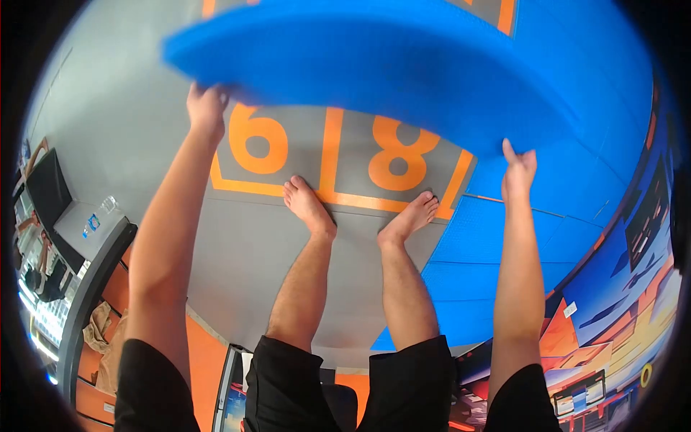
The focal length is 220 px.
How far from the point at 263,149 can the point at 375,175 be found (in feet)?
1.050

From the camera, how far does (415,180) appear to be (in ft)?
1.978

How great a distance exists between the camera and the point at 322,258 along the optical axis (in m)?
0.580

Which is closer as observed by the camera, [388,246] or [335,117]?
[335,117]

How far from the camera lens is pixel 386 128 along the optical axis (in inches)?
20.06

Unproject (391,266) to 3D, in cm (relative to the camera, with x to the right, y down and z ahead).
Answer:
(11.1, 12.9, 58.0)

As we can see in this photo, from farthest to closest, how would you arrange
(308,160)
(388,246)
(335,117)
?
(388,246), (308,160), (335,117)

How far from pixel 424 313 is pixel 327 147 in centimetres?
47.2

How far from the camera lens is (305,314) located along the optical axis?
1.462ft

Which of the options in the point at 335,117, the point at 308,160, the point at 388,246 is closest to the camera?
the point at 335,117

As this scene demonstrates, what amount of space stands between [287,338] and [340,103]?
0.531 metres

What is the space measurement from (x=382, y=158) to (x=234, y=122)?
0.416 meters

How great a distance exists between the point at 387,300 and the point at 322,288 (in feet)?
0.539

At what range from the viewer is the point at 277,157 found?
0.580 meters

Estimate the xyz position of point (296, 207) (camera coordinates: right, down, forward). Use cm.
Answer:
(-16.4, -3.6, 65.7)

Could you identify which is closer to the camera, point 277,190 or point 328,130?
point 328,130

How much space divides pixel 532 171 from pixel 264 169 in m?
0.668

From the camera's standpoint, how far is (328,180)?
629 millimetres

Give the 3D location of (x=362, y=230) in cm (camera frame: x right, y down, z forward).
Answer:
(8.1, 7.5, 148.5)

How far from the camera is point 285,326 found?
1.314 feet

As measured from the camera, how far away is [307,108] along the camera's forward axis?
19.13 inches

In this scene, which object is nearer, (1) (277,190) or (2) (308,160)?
(2) (308,160)

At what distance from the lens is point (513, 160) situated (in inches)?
12.10
